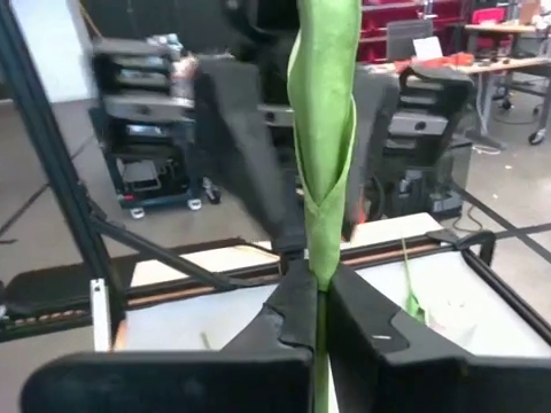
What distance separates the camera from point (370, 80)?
0.16 meters

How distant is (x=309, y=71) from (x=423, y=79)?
124mm

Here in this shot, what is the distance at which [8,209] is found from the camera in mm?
3178

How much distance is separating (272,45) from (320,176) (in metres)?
0.12

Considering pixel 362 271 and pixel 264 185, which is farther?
pixel 362 271

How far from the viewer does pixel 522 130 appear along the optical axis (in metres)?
3.66

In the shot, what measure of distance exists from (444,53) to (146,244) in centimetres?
398.8

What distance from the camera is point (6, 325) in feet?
2.38

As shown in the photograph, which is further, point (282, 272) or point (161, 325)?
point (282, 272)

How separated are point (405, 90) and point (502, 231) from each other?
2.49m

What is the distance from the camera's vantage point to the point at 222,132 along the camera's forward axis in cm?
15.5

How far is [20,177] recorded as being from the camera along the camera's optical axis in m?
3.80

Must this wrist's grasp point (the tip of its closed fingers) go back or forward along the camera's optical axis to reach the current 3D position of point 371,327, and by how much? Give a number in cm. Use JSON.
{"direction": "back", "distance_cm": 4.3}

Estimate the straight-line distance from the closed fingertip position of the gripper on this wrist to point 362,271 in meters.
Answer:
0.68

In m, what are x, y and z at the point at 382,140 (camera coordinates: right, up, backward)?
(0.047, 0.029, -0.161)

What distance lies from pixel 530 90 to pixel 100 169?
4.32m

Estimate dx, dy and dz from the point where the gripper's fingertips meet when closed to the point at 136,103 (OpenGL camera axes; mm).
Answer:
(-79, 67, -65)

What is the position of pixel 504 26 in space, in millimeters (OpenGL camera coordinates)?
(2228, 1748, -3515)

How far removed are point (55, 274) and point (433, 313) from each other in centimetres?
238.4

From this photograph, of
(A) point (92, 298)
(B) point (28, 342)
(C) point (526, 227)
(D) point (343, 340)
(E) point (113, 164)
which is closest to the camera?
(D) point (343, 340)

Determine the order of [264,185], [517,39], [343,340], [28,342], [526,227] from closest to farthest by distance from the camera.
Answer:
[343,340], [264,185], [28,342], [526,227], [517,39]

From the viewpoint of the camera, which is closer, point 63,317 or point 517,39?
point 63,317

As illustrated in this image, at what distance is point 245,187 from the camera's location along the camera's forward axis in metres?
0.14

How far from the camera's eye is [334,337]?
0.09 m

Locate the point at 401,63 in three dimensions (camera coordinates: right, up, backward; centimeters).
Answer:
(113.6, 128.9, -330.9)

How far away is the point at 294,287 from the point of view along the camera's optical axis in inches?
3.25

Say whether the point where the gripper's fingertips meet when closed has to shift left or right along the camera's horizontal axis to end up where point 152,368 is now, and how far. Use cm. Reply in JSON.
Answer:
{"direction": "left", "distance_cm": 2.6}
